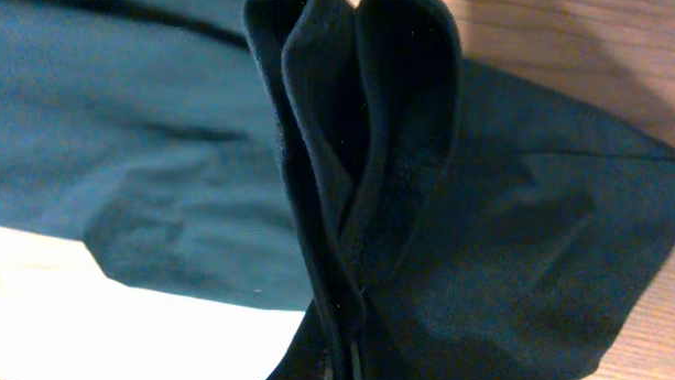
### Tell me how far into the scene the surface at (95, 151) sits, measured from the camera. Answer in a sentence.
The surface at (95, 151) is at a depth of 9.6 in.

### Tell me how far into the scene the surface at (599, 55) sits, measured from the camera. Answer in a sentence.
The surface at (599, 55) is at a depth of 6.9 in.

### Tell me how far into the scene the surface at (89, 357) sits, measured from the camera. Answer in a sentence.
The surface at (89, 357) is at a depth of 13.8 in.

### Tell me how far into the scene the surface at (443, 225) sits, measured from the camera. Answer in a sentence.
The surface at (443, 225) is at a depth of 8.9 in.

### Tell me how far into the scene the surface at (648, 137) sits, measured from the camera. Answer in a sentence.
The surface at (648, 137) is at a depth of 7.4 in.

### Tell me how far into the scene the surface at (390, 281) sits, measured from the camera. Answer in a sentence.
The surface at (390, 281) is at a depth of 9.6 in.

